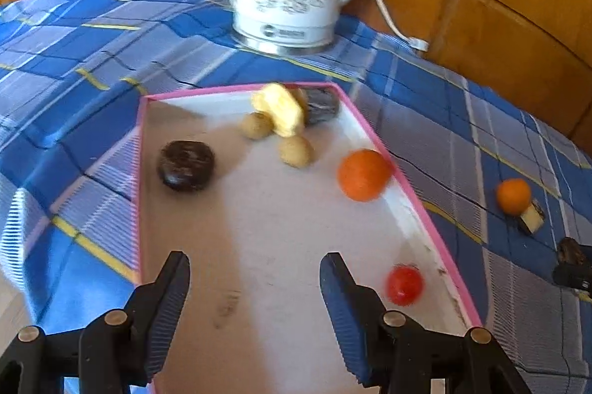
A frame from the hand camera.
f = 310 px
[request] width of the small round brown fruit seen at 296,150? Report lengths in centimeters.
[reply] 2.7
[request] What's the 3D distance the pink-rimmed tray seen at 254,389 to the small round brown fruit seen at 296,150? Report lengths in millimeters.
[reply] 172
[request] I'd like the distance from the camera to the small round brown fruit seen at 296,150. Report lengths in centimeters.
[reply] 23.8
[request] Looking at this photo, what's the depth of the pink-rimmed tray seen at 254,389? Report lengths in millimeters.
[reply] 139
